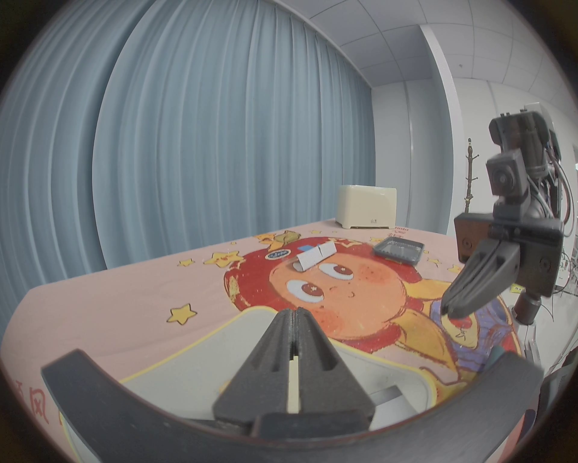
<question>Is it more than 40 inches from the camera to the spot at <430, 214>? Answer yes or no.</question>
<answer>yes</answer>
<question>between the spot at <284, 129> and the spot at <330, 107> which is further from camera
Use a full sentence.</question>
<answer>Of the spot at <284, 129> and the spot at <330, 107>, the more remote from the camera is the spot at <330, 107>.</answer>
<question>So how far is the spot at <330, 107> from the spot at <427, 235>? Use a full sentence.</question>
<answer>Measured in 3D, the distance from the spot at <330, 107> to the spot at <427, 235> is 61.3 inches.</answer>
